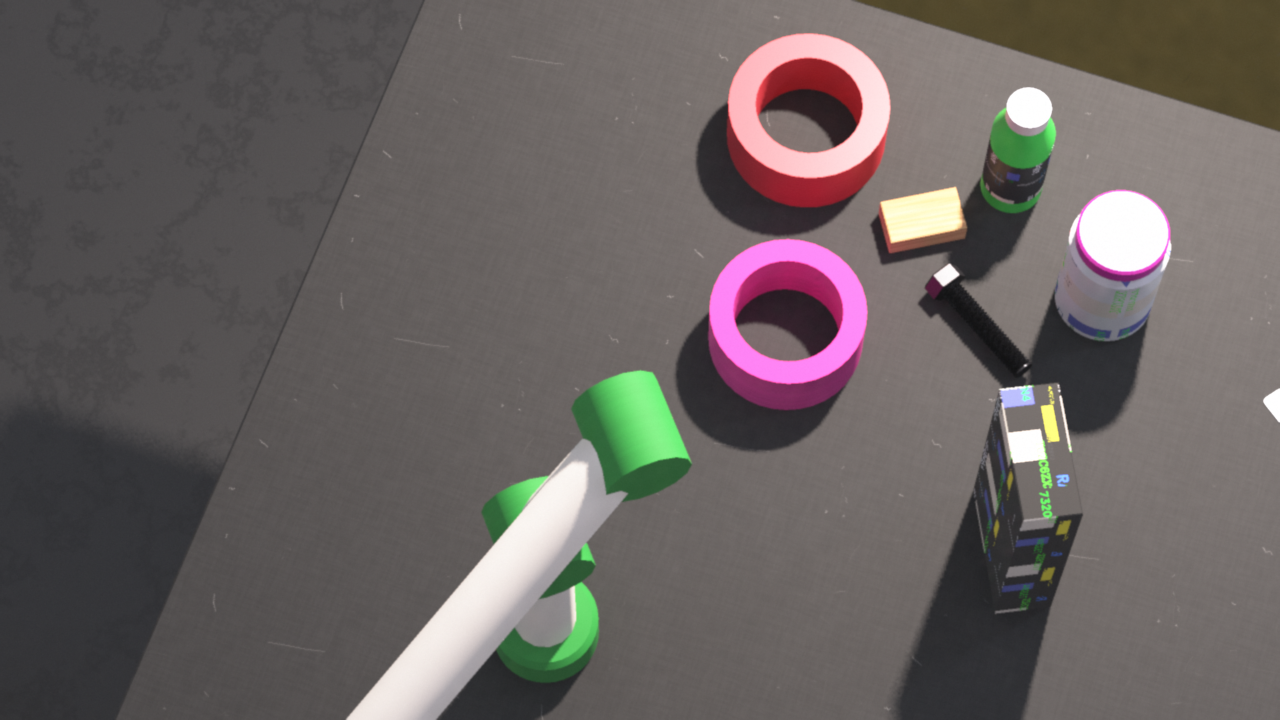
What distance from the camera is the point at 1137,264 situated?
225.1cm

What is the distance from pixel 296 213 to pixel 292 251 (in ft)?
0.131

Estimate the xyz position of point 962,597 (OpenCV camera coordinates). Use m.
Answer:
(0.219, 0.161, 2.279)

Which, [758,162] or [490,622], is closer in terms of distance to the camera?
[490,622]

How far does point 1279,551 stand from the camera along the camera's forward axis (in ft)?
7.520

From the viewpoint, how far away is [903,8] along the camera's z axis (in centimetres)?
317.6

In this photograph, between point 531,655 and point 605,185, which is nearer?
point 531,655

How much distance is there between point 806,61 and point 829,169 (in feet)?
0.294

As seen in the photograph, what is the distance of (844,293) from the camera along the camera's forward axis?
2.315m

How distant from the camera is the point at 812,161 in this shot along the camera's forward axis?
7.723 ft

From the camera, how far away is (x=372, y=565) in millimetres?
2288

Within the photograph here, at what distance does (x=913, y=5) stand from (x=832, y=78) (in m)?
0.780

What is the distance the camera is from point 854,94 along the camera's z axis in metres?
2.395

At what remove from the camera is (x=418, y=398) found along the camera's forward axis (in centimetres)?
233.6

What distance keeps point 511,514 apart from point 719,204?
1.320 feet

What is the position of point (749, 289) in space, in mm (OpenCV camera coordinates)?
(76, -49, 2345)

